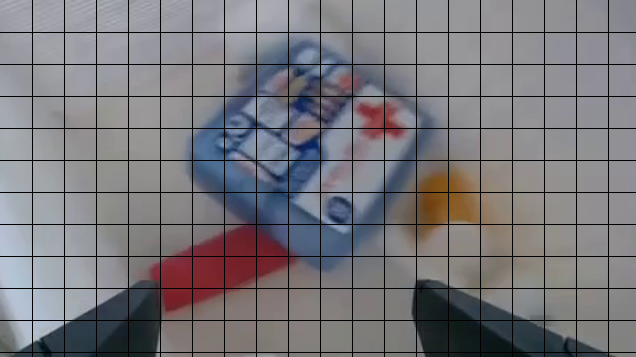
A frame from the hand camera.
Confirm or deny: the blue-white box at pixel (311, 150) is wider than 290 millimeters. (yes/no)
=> no
